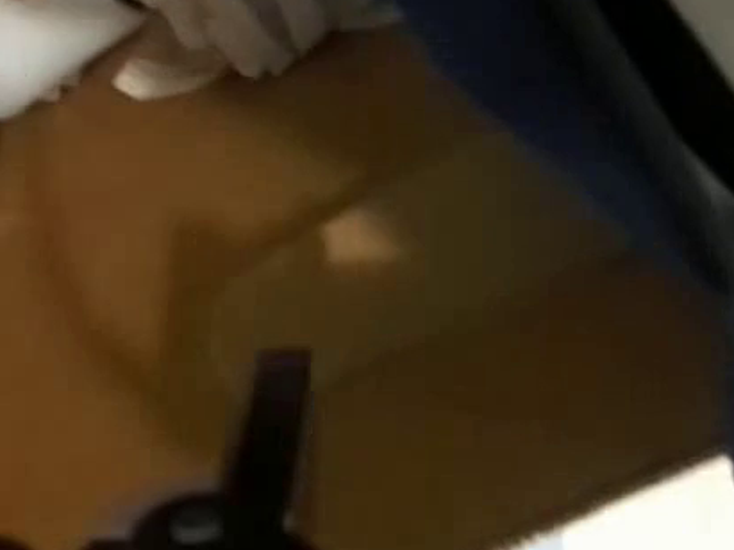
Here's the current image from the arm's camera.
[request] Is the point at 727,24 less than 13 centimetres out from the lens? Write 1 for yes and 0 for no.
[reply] 0
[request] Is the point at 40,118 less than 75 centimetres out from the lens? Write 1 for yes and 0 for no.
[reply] 1
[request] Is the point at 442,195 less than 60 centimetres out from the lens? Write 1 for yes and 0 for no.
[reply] 1
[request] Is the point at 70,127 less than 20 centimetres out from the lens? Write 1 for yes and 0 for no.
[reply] 0
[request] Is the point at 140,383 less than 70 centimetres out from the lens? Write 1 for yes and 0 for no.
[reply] 1
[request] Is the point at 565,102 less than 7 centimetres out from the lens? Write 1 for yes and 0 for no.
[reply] 0
